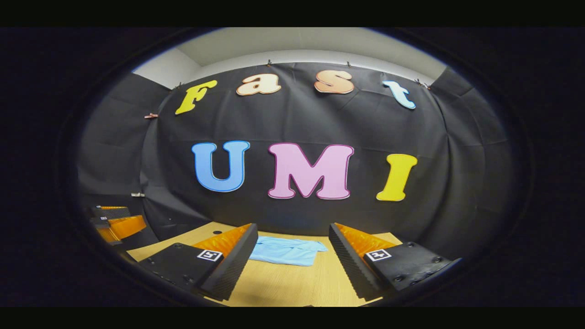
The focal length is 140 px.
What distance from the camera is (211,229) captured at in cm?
59.6

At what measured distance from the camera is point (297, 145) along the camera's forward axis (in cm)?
46.0

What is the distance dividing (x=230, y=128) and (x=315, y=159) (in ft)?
1.211

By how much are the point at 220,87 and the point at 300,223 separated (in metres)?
0.809

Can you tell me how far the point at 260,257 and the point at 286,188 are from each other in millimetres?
341

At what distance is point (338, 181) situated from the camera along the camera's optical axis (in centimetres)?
47.0

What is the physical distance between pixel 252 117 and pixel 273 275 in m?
0.655

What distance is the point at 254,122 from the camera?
1.527ft

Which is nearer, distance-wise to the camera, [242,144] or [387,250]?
[387,250]

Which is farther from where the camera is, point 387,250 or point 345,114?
point 345,114

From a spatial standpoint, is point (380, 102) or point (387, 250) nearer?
point (387, 250)

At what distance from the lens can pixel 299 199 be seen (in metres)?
0.512

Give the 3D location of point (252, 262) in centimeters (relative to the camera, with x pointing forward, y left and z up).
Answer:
(40.1, 15.3, -37.7)

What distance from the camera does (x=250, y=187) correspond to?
1.752 feet

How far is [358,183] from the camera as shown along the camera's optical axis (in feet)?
1.506

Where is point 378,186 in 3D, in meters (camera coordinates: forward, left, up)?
(0.450, -0.328, -0.048)

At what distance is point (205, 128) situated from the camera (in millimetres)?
486
